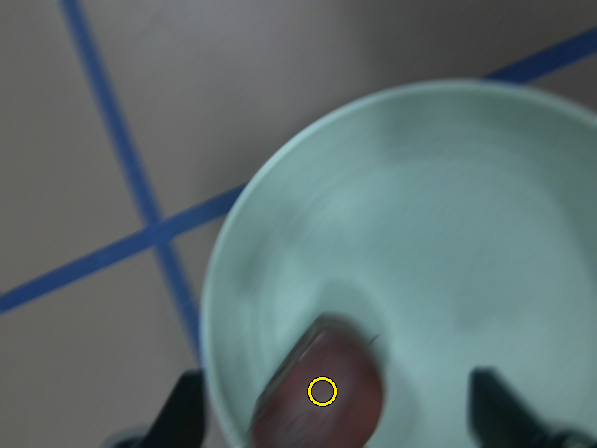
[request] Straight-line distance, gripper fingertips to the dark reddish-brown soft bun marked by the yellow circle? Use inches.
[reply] 0.3
